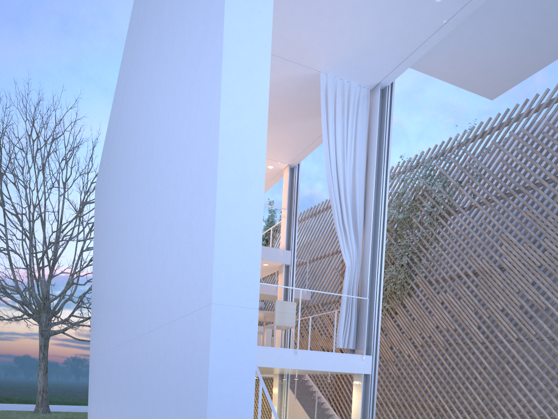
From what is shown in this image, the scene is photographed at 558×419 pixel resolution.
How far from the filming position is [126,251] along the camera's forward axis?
4563 millimetres

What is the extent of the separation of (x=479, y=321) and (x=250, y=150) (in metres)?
4.24

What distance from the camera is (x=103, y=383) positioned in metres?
5.79

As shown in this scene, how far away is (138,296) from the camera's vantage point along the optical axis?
146 inches

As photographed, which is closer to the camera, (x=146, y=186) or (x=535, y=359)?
(x=146, y=186)

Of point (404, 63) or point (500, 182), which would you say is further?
point (500, 182)

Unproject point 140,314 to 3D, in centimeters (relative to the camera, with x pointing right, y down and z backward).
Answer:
(-97, 69, -353)

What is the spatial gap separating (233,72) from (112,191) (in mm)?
4352

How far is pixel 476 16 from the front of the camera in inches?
181

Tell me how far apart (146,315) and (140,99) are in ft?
5.94

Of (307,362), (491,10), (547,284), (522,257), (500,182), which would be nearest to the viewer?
(307,362)

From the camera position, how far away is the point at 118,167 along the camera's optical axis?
572 centimetres

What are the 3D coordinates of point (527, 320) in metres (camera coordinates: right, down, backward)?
(2.50, 1.03, -4.95)

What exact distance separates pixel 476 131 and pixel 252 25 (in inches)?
186

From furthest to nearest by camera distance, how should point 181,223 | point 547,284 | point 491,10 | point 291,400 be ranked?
point 291,400
point 547,284
point 491,10
point 181,223

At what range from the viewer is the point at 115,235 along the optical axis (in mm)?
5560

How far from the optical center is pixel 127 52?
18.5ft

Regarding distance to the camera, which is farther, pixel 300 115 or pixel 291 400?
pixel 291 400

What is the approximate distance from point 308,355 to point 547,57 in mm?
3208

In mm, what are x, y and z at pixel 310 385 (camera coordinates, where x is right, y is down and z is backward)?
(504, 2725, -7870)

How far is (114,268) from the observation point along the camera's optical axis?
545cm

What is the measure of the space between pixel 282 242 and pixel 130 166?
88.1 inches

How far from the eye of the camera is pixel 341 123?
493 centimetres
